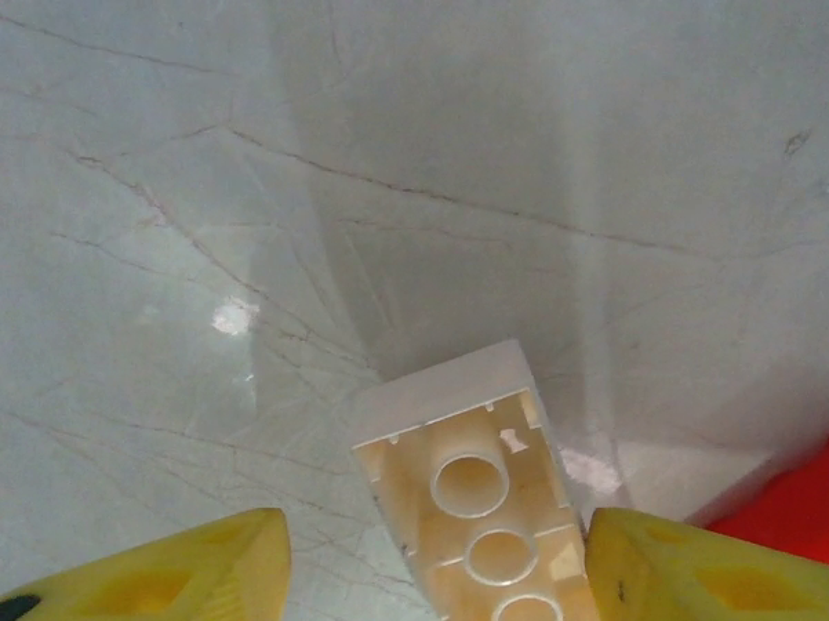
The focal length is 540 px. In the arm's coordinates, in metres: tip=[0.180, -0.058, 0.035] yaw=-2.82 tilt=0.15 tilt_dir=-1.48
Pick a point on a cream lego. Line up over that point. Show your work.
Cream lego: pixel (483, 511)
Going straight down, the gripper lands at: (437, 531)
Offset right in the picture ≈ 0.007 m
Offset up in the picture ≈ 0.006 m
Picture right, in the arm's axes = (cos(yaw), sin(yaw)) = (cos(-2.82), sin(-2.82)) = (-0.949, -0.316)
Picture up, in the arm's axes = (-sin(yaw), cos(yaw)) = (0.316, -0.949)
Move = offset right * picture right + offset up * picture up = 0.007 * (-0.949, -0.316) + 0.006 * (0.316, -0.949) = (-0.005, -0.008) m
Target = tip + move = (0.180, -0.058) + (-0.005, -0.008) = (0.175, -0.066) m
Distance to move = sqrt((-0.005)^2 + (-0.008)^2) = 0.009 m
Already lined up (within 0.02 m)? 0.009 < 0.02, so yes
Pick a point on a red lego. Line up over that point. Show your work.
Red lego: pixel (814, 497)
Going straight down, the gripper lands at: (437, 531)
Offset right in the picture ≈ 0.071 m
Offset up in the picture ≈ 0.002 m
Picture right, in the arm's axes = (cos(yaw), sin(yaw)) = (cos(-2.82), sin(-2.82)) = (-0.949, -0.316)
Picture up, in the arm's axes = (-sin(yaw), cos(yaw)) = (0.316, -0.949)
Move = offset right * picture right + offset up * picture up = 0.071 * (-0.949, -0.316) + 0.002 * (0.316, -0.949) = (-0.067, -0.024) m
Target = tip + move = (0.180, -0.058) + (-0.067, -0.024) = (0.113, -0.082) m
Distance to move = sqrt((-0.067)^2 + (-0.024)^2) = 0.071 m
Already lined up (within 0.02 m)? 0.071 >= 0.02, so no
